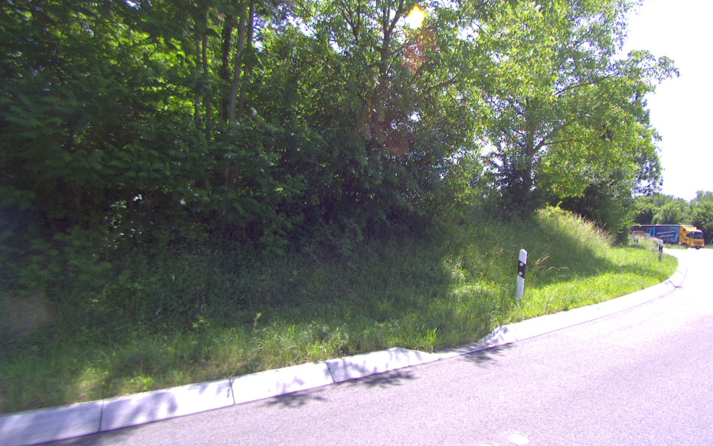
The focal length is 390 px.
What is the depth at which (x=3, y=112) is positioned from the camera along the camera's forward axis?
17.4 ft

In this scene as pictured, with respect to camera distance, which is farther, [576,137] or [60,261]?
[576,137]

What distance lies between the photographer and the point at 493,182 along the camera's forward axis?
1701 cm

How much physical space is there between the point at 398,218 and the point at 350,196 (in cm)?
260

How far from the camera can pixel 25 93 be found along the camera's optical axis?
5.65 meters

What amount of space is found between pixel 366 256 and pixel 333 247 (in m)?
0.83

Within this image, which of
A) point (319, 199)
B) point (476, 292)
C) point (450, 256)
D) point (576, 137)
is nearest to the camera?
point (476, 292)

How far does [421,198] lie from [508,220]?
6.23 meters

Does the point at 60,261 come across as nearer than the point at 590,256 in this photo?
Yes

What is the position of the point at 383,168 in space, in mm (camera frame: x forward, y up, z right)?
(8927, 1177, 619)

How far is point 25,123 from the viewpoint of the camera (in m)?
5.11

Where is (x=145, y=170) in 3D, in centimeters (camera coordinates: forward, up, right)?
(626, 80, -333)

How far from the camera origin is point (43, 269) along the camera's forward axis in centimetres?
597

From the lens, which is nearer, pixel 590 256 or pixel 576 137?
pixel 590 256

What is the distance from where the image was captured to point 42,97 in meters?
5.64

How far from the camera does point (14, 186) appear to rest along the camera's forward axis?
21.2 ft

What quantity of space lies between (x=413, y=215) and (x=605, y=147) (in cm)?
1501

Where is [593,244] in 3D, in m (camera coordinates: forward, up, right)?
(19.76, -1.04, 11.87)

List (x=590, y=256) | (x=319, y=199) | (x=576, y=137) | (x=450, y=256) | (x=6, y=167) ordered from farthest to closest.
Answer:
(x=576, y=137) > (x=590, y=256) > (x=450, y=256) > (x=319, y=199) > (x=6, y=167)

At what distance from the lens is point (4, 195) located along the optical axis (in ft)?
19.9

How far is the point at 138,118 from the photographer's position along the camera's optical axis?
20.9ft

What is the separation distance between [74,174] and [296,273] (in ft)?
13.0

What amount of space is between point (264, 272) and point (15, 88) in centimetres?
454
